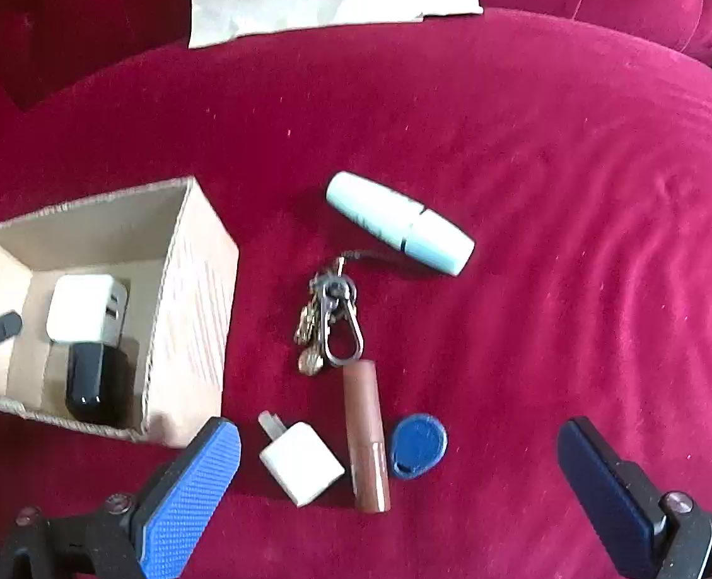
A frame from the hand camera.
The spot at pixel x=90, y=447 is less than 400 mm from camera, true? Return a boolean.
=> true
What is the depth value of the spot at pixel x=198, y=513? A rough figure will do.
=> ~82 mm
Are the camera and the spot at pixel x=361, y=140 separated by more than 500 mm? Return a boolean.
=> false
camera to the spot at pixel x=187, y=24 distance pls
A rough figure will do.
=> ~354 mm
